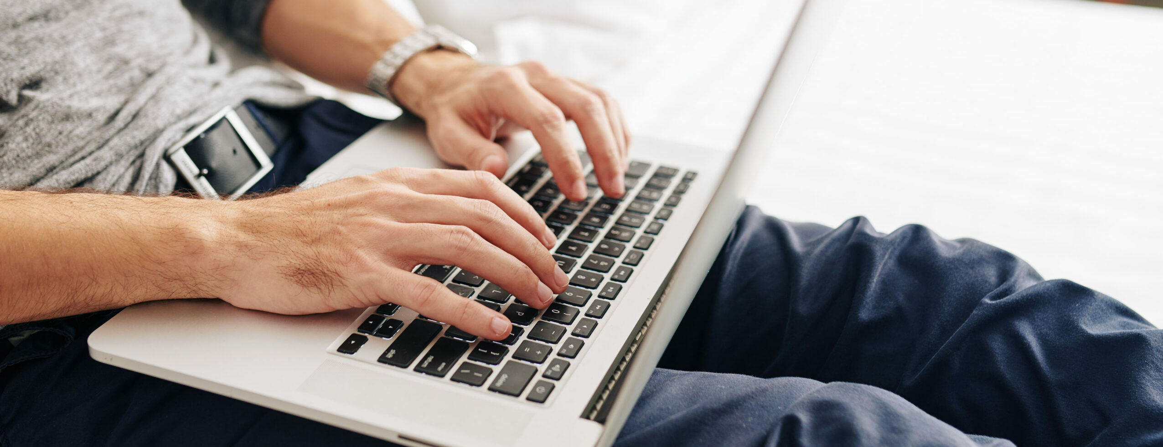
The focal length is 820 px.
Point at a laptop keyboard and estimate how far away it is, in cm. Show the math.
Pixel: (570, 316)
Edge pixels: (416, 372), (695, 173)
Apparent size = √((695 − 416)² + (372 − 173)²) = 343 px
Physical size ≈ 16.4 cm
Depth = focal length × physical size / apparent size = 820 × 16.4 / 343 = 39.2 cm
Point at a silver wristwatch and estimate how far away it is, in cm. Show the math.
Pixel: (410, 51)
Edge pixels: (368, 80), (455, 34)
Apparent size = √((455 − 368)² + (80 − 34)²) = 98 px
Physical size ≈ 7.0 cm
Depth = focal length × physical size / apparent size = 820 × 7.0 / 98 = 58.6 cm
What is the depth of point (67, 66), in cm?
48.6
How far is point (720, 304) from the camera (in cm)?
44.7
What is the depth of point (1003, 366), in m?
0.383
